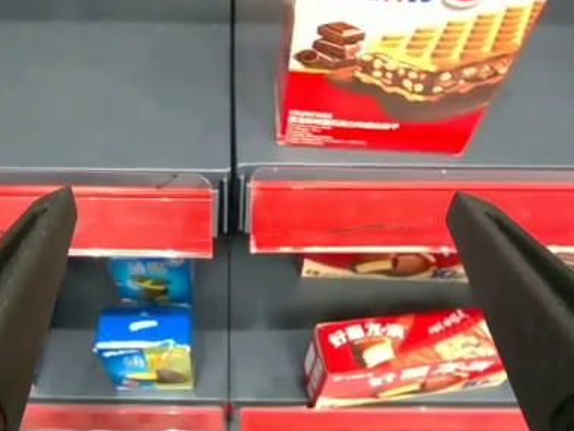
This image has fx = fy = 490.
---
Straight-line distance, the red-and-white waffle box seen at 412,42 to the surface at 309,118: 0.061 m.
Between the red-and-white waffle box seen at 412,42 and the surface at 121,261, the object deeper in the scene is the surface at 121,261.
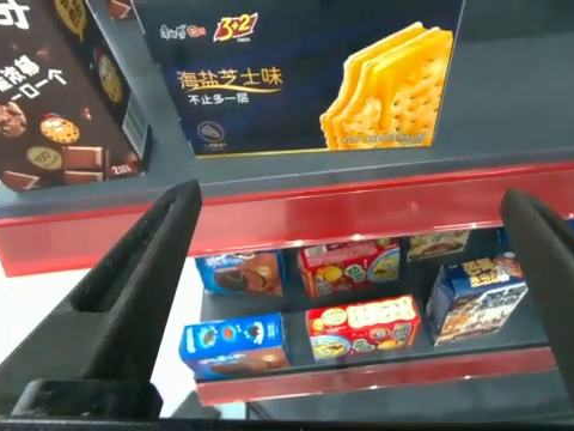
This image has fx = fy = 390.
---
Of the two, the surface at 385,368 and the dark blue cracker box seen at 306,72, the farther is the surface at 385,368.
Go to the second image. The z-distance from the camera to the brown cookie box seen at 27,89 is 0.203 m.
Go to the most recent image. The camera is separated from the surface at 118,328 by 0.080 m.
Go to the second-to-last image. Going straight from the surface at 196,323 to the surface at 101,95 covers 0.411 m.
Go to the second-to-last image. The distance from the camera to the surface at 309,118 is 0.252 m.
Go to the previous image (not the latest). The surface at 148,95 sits 0.295 m from the camera.
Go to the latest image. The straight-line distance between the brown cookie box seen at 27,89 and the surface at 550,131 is 0.300 m.
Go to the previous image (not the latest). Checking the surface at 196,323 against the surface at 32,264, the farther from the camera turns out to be the surface at 196,323.
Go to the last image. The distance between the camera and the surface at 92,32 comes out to 0.208 m.
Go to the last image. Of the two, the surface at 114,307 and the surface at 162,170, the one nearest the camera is the surface at 114,307.
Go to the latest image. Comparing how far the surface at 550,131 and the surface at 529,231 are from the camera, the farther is the surface at 550,131.
